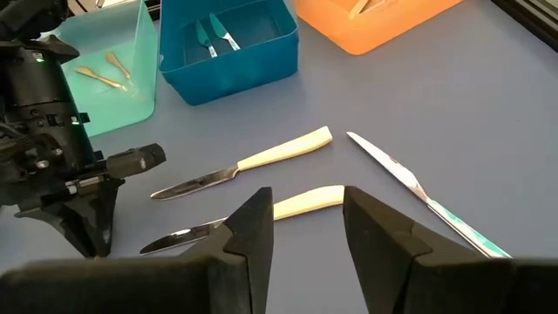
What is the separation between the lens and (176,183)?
332 millimetres

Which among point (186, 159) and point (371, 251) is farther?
point (186, 159)

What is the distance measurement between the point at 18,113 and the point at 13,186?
5.9cm

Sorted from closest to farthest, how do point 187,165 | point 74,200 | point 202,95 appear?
point 74,200 → point 187,165 → point 202,95

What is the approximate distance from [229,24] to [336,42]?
0.683 ft

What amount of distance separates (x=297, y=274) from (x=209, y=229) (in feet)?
0.327

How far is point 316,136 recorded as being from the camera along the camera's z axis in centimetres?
31.6

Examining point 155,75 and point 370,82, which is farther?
point 155,75

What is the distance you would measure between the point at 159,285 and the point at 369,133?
0.310 meters

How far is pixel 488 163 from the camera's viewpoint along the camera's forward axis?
10.76 inches

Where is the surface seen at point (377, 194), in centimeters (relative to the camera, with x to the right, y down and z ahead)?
(9.7, 3.6, 27.7)

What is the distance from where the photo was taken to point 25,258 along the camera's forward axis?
31.2 cm

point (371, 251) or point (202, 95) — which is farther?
point (202, 95)

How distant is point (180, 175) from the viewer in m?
0.337

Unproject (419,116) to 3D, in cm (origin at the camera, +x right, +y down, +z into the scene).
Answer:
(16.0, -4.7, 31.9)

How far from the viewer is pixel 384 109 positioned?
335mm

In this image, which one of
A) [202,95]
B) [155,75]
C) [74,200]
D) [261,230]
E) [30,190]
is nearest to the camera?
[261,230]

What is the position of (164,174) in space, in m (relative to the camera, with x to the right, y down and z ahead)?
(-0.138, 0.021, 0.342)

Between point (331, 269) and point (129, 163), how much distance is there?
0.653 feet

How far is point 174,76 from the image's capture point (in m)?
0.352

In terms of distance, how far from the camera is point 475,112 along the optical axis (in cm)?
30.8

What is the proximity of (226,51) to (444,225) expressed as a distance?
1.286ft

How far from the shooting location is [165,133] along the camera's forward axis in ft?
1.255
